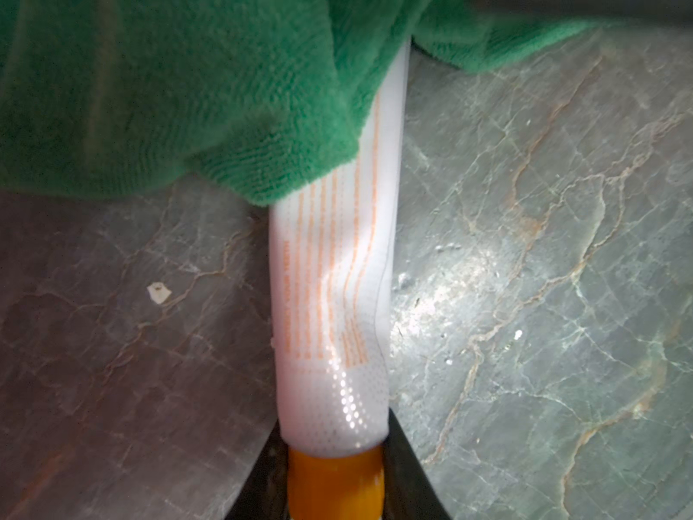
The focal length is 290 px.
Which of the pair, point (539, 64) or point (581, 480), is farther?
point (581, 480)

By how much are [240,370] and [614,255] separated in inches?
6.09

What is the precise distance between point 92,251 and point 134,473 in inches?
3.02

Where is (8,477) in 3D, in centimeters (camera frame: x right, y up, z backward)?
(-11.8, -7.1, -9.8)

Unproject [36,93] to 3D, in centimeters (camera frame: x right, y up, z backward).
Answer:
(-8.1, 4.0, -7.2)

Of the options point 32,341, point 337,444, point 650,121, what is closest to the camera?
point 337,444

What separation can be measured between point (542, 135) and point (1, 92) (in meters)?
0.171

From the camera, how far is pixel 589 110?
11.6cm

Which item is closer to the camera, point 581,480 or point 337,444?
point 337,444

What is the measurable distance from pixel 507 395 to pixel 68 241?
171 millimetres

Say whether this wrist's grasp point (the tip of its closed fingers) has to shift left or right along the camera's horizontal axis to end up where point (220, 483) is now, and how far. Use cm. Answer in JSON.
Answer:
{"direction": "left", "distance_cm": 4.4}

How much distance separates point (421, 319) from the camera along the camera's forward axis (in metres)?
0.114

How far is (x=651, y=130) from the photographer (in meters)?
0.121

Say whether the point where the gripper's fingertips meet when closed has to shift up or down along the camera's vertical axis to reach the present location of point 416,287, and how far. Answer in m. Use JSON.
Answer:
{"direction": "up", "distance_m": 0.040}

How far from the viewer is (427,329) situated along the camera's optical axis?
115mm

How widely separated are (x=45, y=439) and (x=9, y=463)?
0.047 feet

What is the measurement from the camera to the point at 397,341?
11.3cm

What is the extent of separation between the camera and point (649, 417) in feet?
0.440

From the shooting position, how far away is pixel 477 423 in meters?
0.122

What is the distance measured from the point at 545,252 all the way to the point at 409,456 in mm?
92

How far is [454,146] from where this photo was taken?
0.109 metres

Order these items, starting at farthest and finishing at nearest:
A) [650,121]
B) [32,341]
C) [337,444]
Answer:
[650,121], [32,341], [337,444]

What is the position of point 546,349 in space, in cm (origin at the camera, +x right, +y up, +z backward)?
(8.2, -3.4, -12.3)

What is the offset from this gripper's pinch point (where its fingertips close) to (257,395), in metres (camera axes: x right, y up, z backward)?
(-0.030, 0.003, -0.012)

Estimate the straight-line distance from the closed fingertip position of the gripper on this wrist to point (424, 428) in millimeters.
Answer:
44

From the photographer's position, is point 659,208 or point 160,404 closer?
point 160,404

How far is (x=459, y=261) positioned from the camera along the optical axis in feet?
0.375
